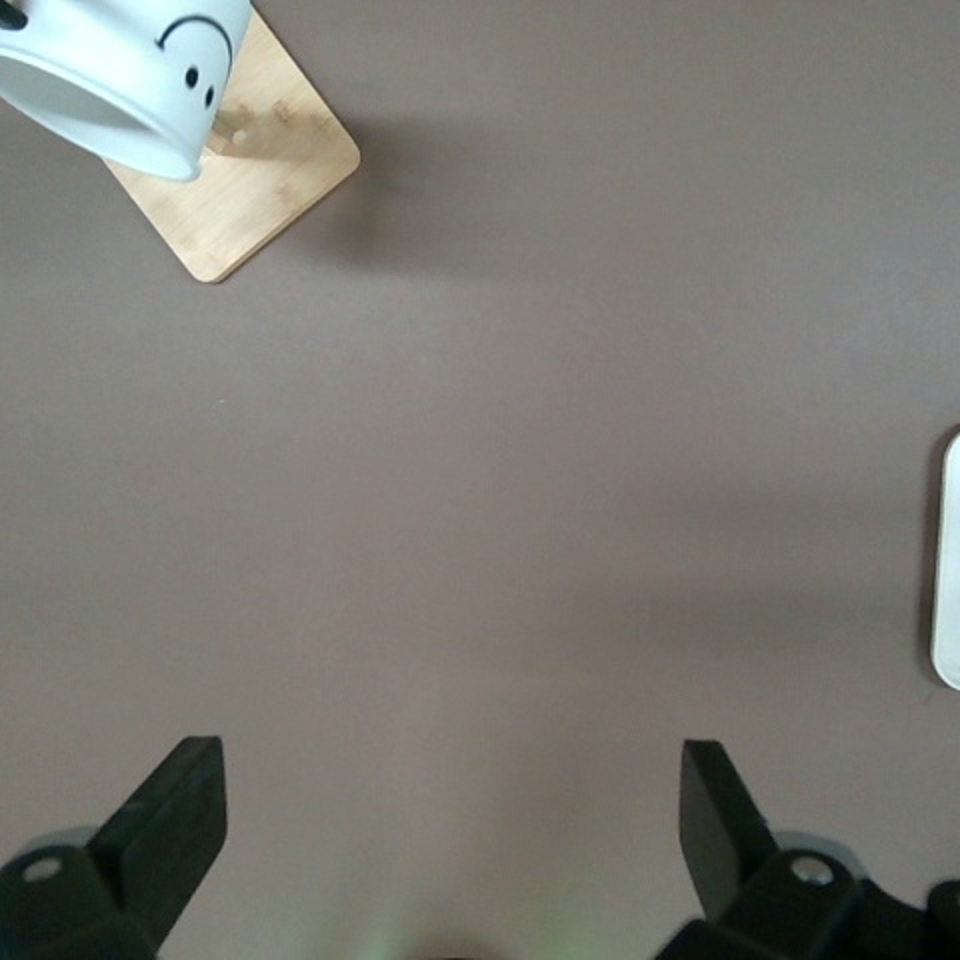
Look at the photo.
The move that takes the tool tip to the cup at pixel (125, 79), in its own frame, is 14 cm to the left, 22 cm up and 17 cm forward.
